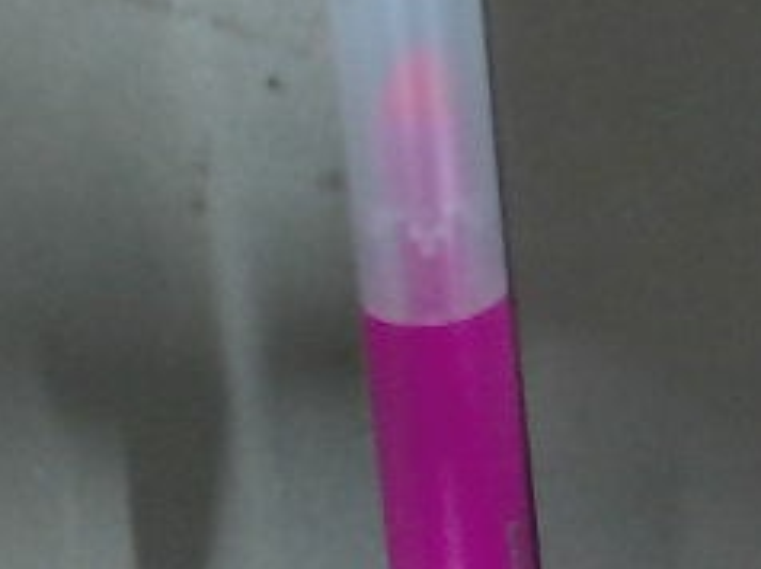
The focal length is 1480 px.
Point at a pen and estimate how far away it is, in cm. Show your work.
Position in the image: (452, 564)
Edge pixels: (372, 425), (521, 410)
Span in the image = √((521 - 372)² + (425 - 410)²) = 150 px
Real span ≈ 1.6 cm
Depth = focal length · real span / span in the image = 1480 · 1.6 / 150 = 15.8 cm
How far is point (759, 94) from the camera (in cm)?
15.3
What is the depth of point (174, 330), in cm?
16.0
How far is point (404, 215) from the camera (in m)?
0.150
